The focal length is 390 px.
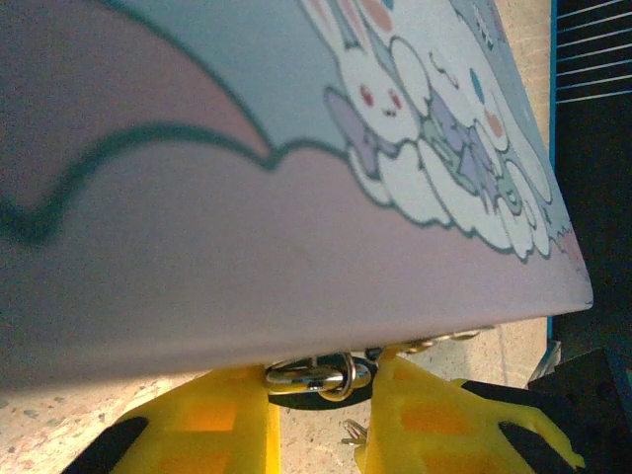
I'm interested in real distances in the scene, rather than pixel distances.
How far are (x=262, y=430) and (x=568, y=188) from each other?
634 millimetres

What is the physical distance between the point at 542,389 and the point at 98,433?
17.1 centimetres

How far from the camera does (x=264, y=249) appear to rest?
0.037 metres

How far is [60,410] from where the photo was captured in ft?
0.373

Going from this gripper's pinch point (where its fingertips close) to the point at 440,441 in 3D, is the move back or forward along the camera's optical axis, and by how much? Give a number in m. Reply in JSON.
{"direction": "back", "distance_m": 0.035}

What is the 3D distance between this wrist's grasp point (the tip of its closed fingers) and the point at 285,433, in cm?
10.9

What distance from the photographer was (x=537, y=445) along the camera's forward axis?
0.184 feet

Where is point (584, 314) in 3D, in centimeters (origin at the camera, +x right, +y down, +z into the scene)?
(40.9, 11.9, 58.0)

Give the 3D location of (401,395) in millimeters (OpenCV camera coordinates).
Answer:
(16, 30, 71)

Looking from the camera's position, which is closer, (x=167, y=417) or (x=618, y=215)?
(x=167, y=417)

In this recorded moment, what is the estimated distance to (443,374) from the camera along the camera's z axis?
0.307m

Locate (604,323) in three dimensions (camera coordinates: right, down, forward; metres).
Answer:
(0.428, 0.129, 0.564)

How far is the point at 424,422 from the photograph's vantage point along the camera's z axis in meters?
0.071

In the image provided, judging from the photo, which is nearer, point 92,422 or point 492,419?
point 492,419

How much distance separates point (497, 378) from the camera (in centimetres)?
40.3

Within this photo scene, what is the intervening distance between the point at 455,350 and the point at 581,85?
1.445 ft

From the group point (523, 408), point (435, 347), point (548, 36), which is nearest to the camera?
point (523, 408)

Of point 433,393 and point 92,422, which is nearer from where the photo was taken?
point 433,393

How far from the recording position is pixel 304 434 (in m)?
0.192

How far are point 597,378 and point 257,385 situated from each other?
13.8cm

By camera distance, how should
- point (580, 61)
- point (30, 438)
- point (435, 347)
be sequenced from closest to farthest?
1. point (30, 438)
2. point (435, 347)
3. point (580, 61)

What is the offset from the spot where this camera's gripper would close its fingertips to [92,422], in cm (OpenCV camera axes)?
(-7.2, 2.4, 2.7)

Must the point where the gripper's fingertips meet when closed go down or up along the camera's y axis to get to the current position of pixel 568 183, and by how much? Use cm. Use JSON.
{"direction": "up", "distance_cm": 11.2}

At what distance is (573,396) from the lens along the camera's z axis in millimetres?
149

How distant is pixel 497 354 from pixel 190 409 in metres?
0.404

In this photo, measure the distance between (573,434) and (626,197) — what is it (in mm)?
527

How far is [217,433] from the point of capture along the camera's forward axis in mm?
61
